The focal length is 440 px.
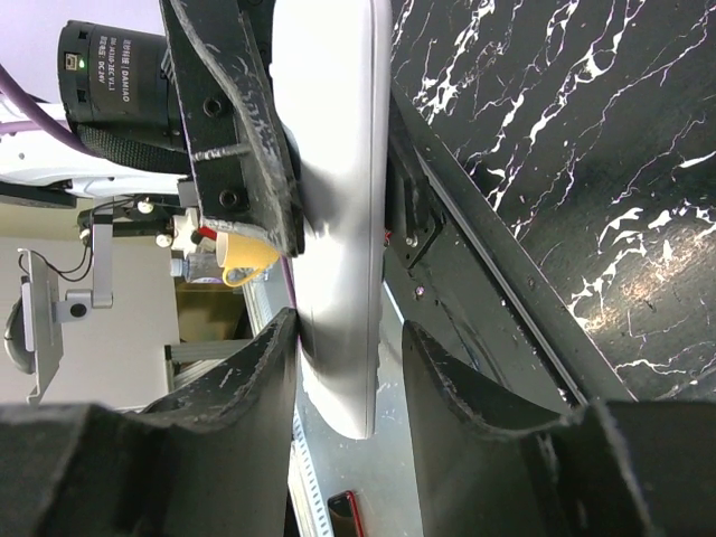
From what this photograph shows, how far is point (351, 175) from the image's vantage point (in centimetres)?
8.6

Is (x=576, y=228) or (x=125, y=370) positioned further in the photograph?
(x=125, y=370)

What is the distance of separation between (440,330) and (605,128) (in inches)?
9.03

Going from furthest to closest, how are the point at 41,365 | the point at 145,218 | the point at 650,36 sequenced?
1. the point at 145,218
2. the point at 41,365
3. the point at 650,36

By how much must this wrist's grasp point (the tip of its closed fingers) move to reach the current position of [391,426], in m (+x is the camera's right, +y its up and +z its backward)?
(0.035, -0.161, -0.364)

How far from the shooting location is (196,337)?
2.69 meters

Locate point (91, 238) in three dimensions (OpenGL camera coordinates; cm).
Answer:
(-46.6, 5.9, -74.6)

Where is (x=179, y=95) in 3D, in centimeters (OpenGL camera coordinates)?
(-6.0, 5.8, -14.3)

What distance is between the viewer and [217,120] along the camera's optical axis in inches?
5.74

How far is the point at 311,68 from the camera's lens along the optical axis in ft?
0.26

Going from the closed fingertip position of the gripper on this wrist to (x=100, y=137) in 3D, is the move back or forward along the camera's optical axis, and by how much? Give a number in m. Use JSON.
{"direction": "forward", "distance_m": 0.064}

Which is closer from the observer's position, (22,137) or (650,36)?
(650,36)

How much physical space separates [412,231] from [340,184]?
0.02m

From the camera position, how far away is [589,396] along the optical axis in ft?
1.03

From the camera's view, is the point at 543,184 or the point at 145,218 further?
the point at 145,218

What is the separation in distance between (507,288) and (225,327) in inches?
105.58

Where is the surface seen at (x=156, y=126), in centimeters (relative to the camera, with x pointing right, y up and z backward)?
(-10.0, 7.1, -21.1)

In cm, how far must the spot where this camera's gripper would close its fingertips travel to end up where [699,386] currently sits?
23.2

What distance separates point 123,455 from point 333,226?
6.5 centimetres

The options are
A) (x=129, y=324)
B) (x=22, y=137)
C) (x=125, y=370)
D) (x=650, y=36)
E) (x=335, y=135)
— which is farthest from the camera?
(x=129, y=324)

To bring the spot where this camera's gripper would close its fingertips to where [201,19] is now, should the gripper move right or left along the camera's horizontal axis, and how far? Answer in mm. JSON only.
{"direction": "left", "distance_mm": 42}

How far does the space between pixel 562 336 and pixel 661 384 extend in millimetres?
74

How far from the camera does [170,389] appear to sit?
2.15 m

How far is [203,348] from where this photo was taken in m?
2.36

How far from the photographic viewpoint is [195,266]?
2.633ft

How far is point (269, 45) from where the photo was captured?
0.15 m

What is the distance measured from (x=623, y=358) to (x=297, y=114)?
29.2 cm
